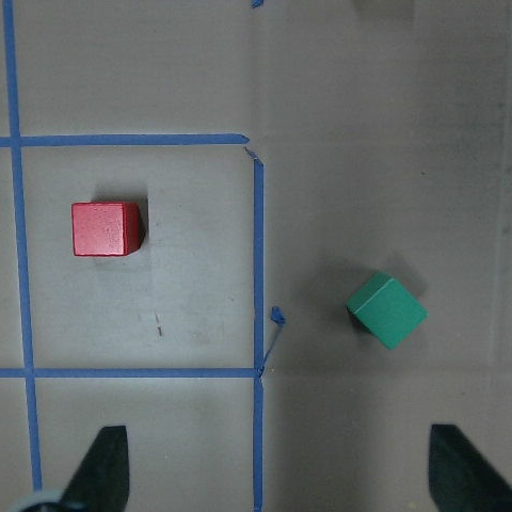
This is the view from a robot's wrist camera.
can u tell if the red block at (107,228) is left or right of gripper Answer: I'd say left.
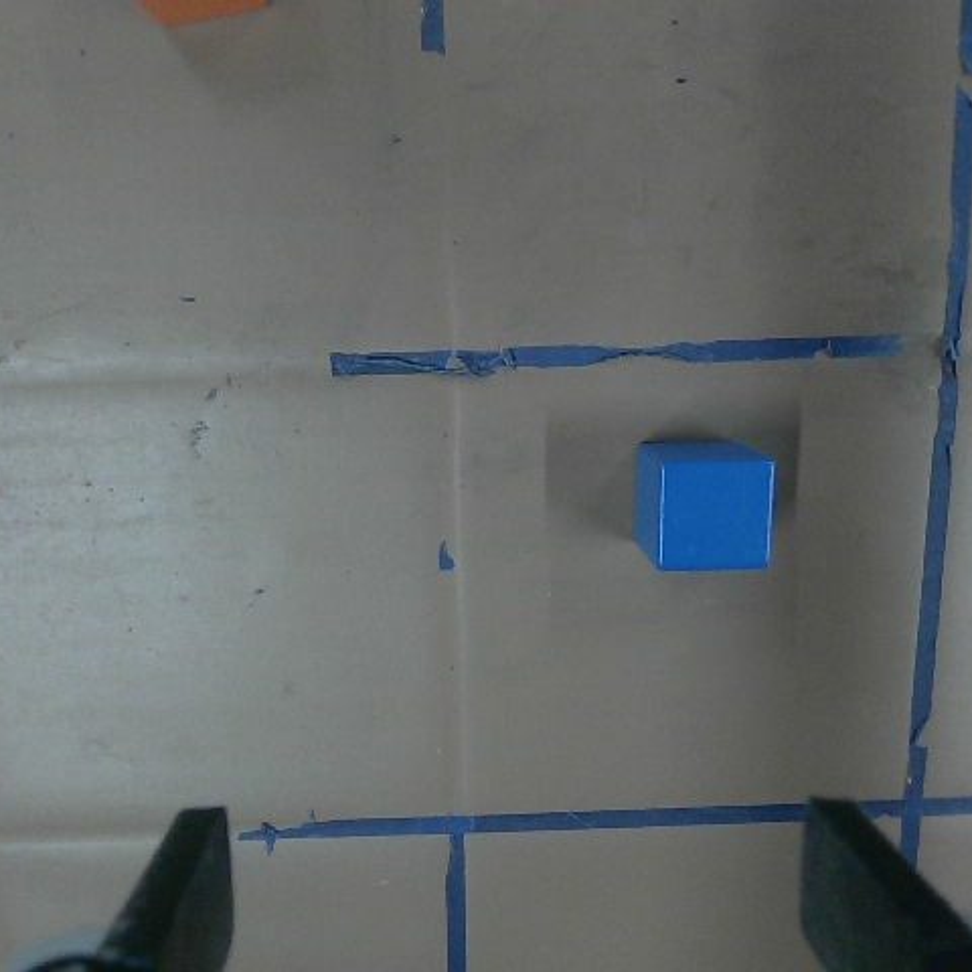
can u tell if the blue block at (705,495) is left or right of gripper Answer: I'd say right.
